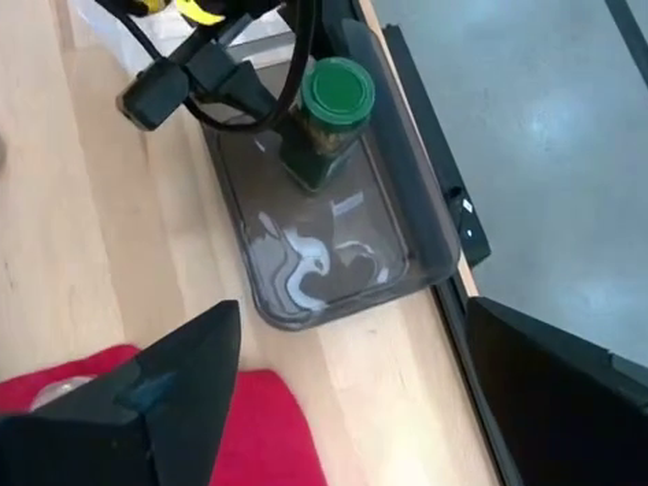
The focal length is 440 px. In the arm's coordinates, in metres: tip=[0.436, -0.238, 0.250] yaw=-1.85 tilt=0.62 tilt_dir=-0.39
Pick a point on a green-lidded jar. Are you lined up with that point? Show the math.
Green-lidded jar: pixel (337, 95)
Where the gripper would land if lowered straight down: (295, 351)
Gap right in the picture ≈ 0.017 m
Gap up in the picture ≈ 0.150 m
Picture right, in the arm's axes = (cos(yaw), sin(yaw)) = (cos(-1.85), sin(-1.85)) = (-0.276, -0.961)
Picture up, in the arm's axes = (-sin(yaw), cos(yaw)) = (0.961, -0.276)
Move = gap right × picture right + gap up × picture up = 0.017 × (-0.276, -0.961) + 0.150 × (0.961, -0.276) = (0.139, -0.058) m
Target = tip + move = (0.436, -0.238) + (0.139, -0.058) = (0.575, -0.296) m
Length of the move = √(0.139² + (-0.058)²) = 0.151 m
Lined up (within 0.02 m)? 0.151 ≥ 0.02, so no
